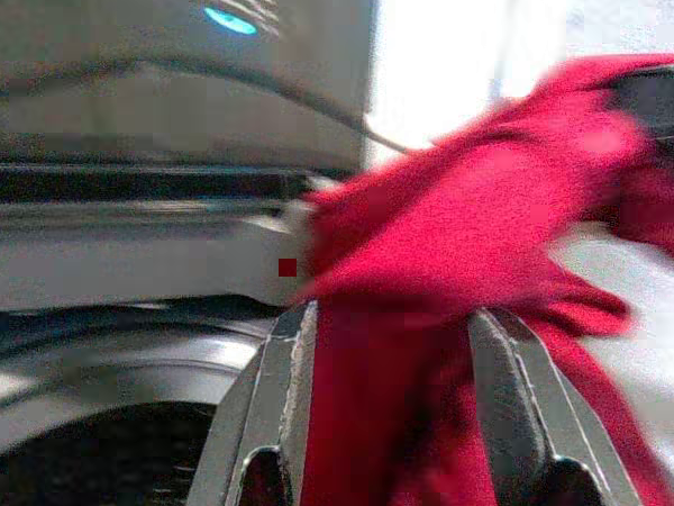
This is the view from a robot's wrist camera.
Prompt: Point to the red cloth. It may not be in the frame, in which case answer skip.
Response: (455, 249)

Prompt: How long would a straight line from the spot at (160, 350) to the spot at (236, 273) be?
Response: Roughly 11.5 cm

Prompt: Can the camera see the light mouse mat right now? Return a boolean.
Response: False

